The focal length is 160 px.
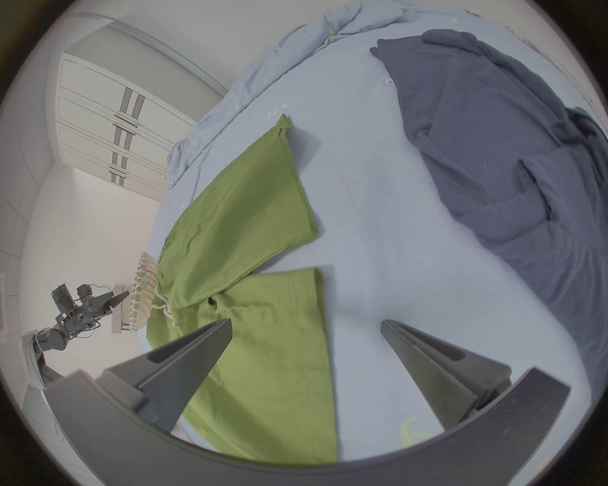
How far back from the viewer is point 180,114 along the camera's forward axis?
783 mm

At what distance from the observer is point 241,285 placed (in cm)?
16.2

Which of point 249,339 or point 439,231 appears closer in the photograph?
point 439,231

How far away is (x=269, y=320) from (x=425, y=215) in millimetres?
147

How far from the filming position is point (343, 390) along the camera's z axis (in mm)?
90

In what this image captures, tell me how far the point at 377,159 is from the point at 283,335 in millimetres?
166

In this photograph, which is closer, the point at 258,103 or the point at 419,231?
the point at 419,231

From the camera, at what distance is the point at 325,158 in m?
0.157

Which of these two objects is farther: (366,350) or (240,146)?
(240,146)

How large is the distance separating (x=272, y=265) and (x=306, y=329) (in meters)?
0.069

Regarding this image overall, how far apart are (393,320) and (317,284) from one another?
0.056 metres

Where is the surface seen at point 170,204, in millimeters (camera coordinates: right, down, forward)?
(-622, -183, 631)

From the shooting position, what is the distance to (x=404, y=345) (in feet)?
0.216

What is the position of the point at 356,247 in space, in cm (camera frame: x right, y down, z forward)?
(3.8, 0.3, 11.7)

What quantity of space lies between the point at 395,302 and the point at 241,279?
144 mm

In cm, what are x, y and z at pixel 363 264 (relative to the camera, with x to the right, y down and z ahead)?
(4.2, 1.5, 11.0)

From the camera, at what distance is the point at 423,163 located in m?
0.102

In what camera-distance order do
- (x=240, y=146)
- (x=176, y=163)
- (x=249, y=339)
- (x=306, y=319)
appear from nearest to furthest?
1. (x=306, y=319)
2. (x=249, y=339)
3. (x=240, y=146)
4. (x=176, y=163)

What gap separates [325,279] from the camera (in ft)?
0.404

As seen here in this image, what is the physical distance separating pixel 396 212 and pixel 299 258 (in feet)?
0.281

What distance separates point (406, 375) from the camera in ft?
0.242

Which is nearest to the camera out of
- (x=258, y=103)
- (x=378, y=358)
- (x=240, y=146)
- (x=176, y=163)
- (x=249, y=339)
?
(x=378, y=358)

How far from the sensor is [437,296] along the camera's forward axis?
79 millimetres
